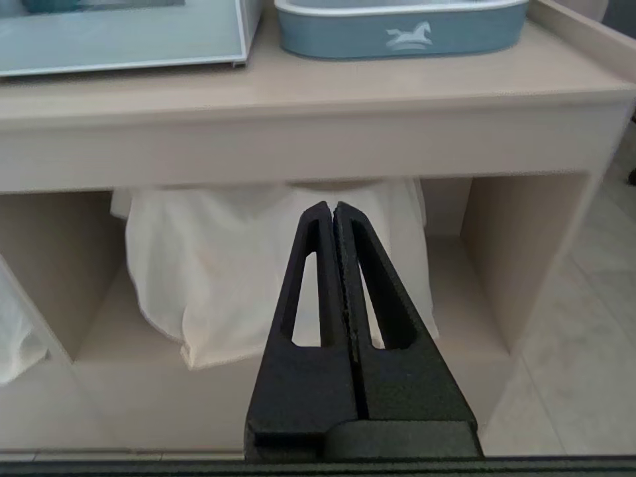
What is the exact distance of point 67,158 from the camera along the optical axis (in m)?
0.50

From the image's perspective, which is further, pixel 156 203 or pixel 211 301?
pixel 211 301

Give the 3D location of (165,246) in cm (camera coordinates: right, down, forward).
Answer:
(-25.9, 1.3, 71.6)

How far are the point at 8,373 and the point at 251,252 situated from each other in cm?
54.0

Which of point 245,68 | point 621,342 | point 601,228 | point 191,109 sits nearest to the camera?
point 191,109

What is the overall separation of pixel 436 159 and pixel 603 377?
3.319ft

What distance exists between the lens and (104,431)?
96.7 cm

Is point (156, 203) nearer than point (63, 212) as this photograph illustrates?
Yes

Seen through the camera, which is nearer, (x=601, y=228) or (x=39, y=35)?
(x=39, y=35)

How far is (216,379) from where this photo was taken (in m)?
0.82

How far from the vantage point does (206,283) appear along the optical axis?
0.75 m

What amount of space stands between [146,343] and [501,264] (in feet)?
2.27

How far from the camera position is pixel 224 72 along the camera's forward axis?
21.14 inches

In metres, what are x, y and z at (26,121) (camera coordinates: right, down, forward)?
(-0.327, -0.131, 0.463)

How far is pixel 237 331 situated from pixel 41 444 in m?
0.67

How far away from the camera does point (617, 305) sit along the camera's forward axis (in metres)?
1.31

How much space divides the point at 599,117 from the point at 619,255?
3.901ft

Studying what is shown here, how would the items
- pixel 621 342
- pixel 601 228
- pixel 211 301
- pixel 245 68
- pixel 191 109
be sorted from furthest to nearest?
pixel 601 228 > pixel 621 342 > pixel 211 301 > pixel 245 68 > pixel 191 109

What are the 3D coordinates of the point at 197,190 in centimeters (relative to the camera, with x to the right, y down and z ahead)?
(-18.9, -7.5, 66.2)

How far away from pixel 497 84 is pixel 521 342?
47.3 centimetres

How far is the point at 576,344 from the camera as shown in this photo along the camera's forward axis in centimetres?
123.4

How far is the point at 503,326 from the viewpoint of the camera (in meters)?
0.82

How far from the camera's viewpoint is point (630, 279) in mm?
1376
